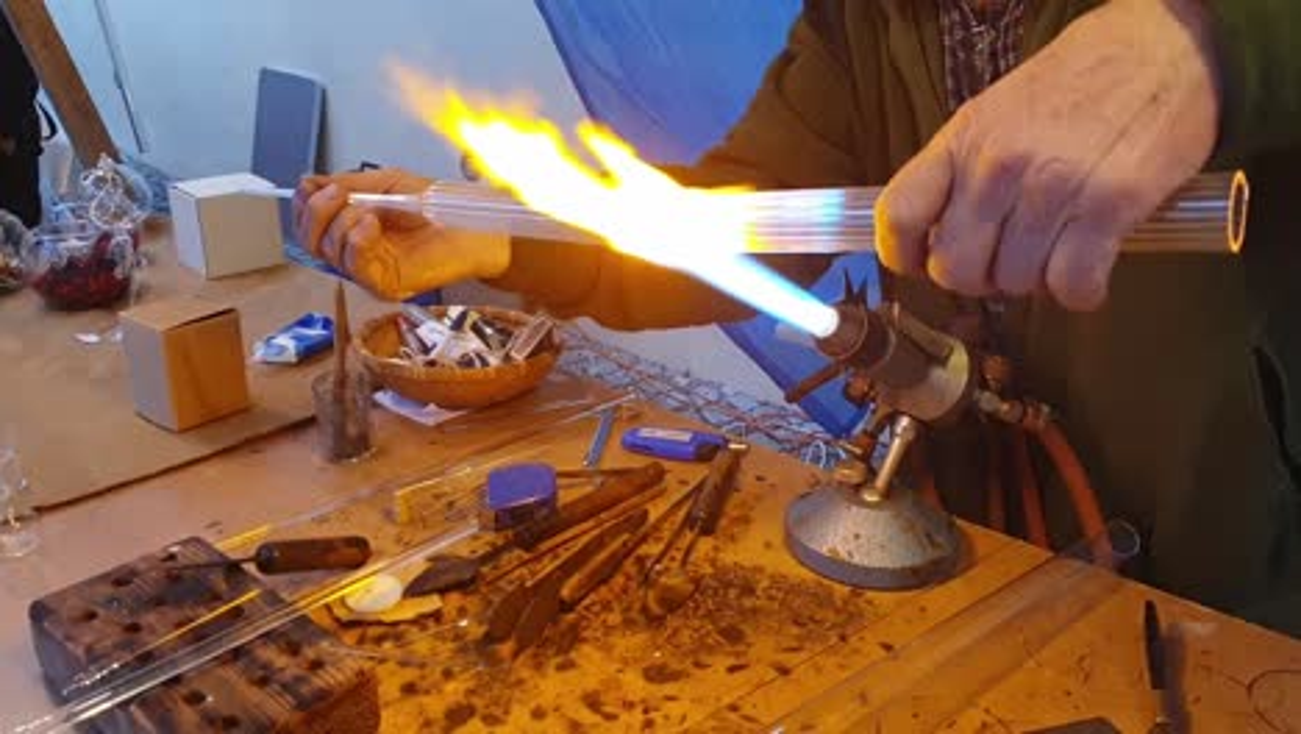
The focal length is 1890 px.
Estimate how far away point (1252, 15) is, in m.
1.074
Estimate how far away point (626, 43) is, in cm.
201.9
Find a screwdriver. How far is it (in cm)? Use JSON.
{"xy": [301, 554], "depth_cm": 131.3}
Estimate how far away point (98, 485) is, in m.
1.440
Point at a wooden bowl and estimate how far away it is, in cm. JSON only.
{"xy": [451, 379], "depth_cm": 153.2}
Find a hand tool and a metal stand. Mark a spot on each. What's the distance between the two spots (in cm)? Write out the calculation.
Hand tool: at (543, 529), depth ~ 135.6 cm
Metal stand: at (874, 526), depth ~ 131.9 cm
Gap in the image plane ~ 23.3 cm
Depth gap = 135.6 - 131.9 = 3.7 cm
Total distance = sqrt(gap in the image plane**2 + depth gap**2) = sqrt(23.3**2 + 3.7**2) = 23.6 cm
